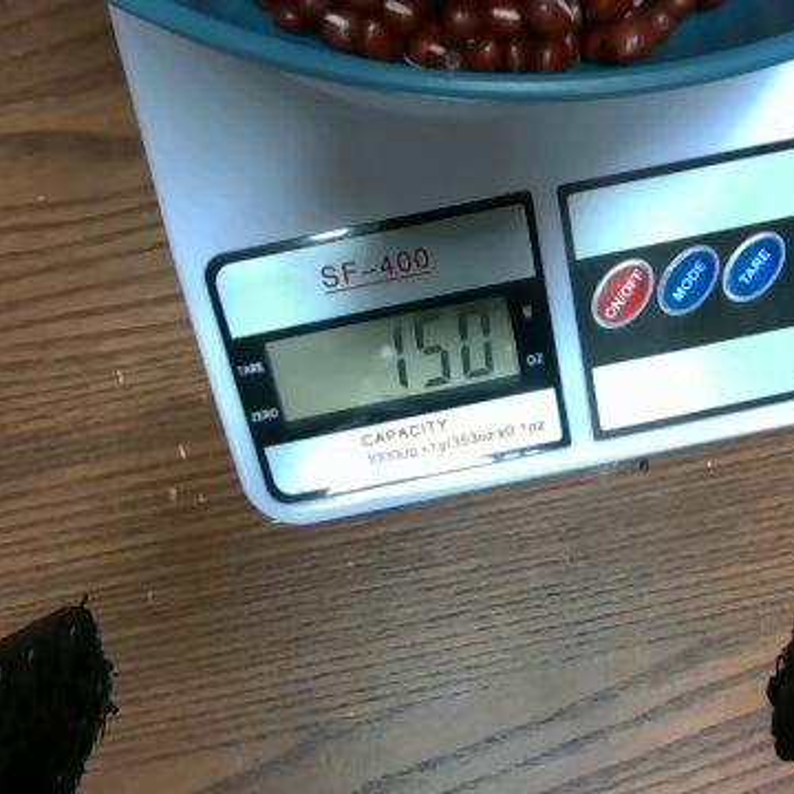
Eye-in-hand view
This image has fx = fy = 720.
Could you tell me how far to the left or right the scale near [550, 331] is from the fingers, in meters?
I'd say 0.020 meters right.
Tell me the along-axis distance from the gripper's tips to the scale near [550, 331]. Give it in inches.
2.9 inches or so.
